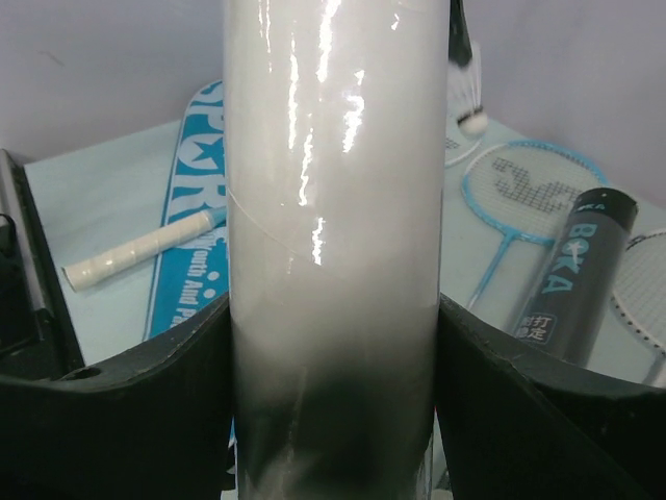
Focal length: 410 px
distance from camera to the spot at (190, 482): 9 cm
the spot at (407, 78) distance from lens: 9 cm
the spot at (219, 303) → the spot at (156, 44) length: 70 cm
Euclidean distance the spot at (212, 252) to the spot at (598, 339): 42 cm
closest between the spot at (219, 303) and the spot at (212, 252): the spot at (219, 303)
depth at the spot at (598, 339): 41 cm
true distance the spot at (484, 468) to the spot at (190, 482): 6 cm
